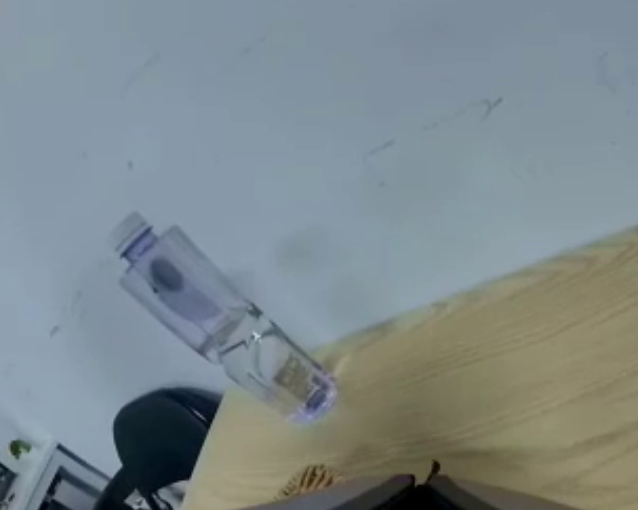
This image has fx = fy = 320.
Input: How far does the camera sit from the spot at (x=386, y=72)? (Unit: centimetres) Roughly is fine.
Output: 22 cm
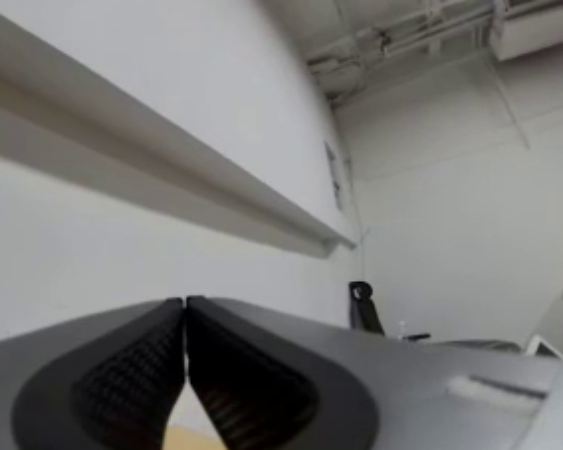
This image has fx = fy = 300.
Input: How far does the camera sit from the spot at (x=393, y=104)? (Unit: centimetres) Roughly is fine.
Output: 317 cm
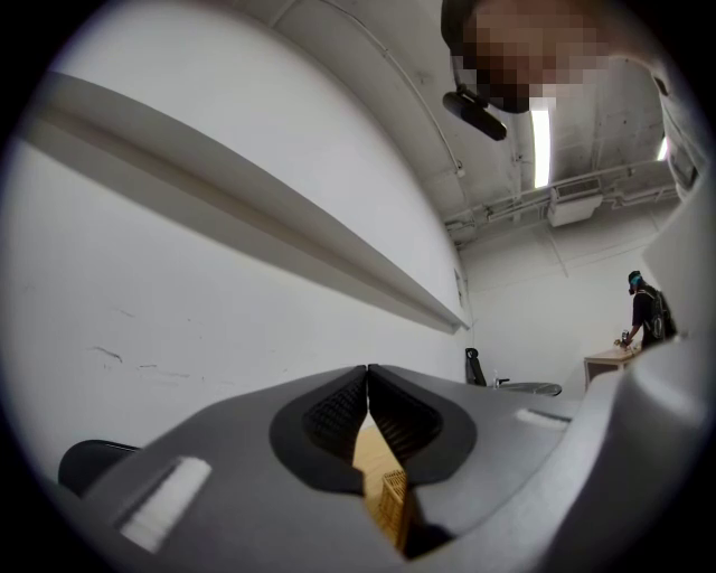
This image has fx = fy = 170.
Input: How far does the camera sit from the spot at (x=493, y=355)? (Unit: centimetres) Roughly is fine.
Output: 213 cm
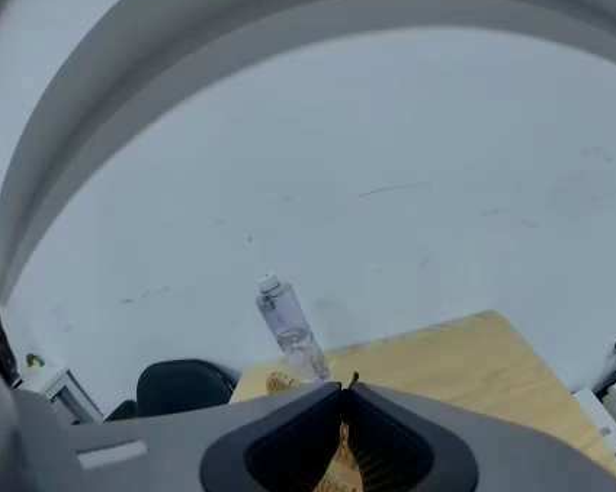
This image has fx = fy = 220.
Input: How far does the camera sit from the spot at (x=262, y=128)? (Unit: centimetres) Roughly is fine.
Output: 37 cm
